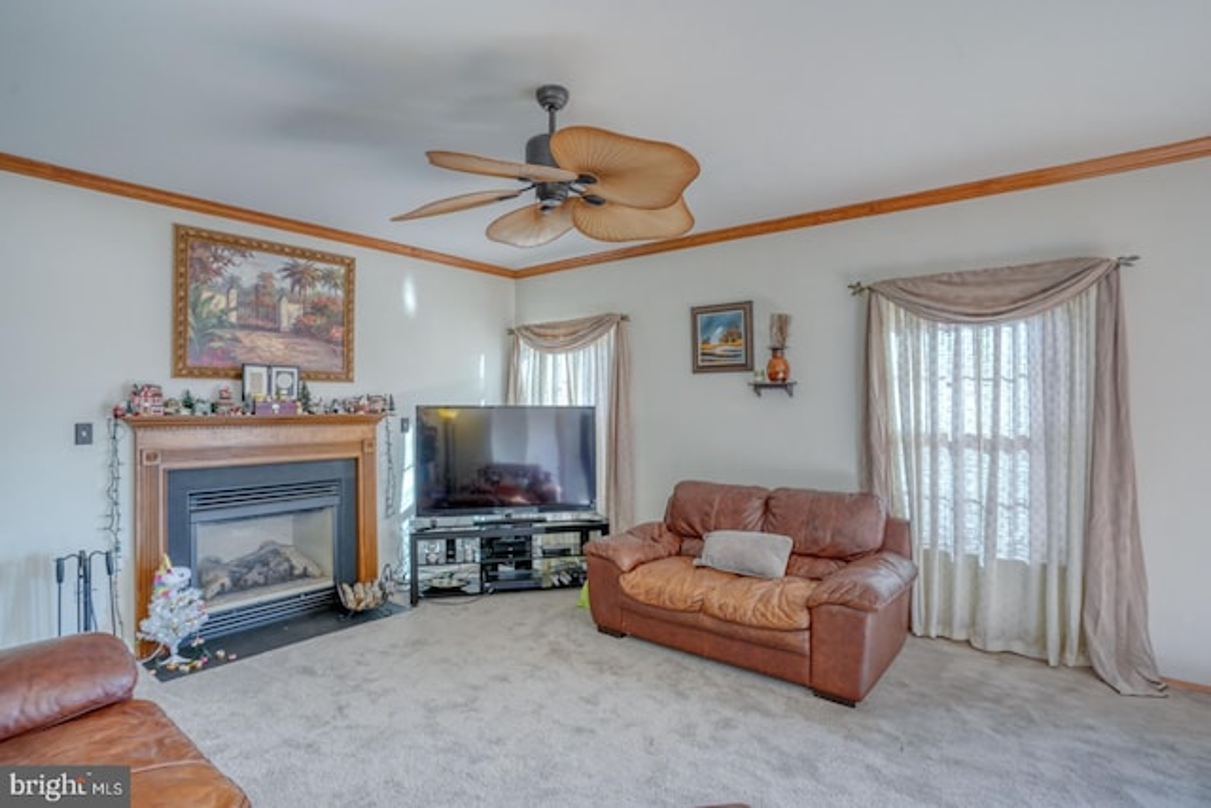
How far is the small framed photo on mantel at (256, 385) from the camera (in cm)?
399.2
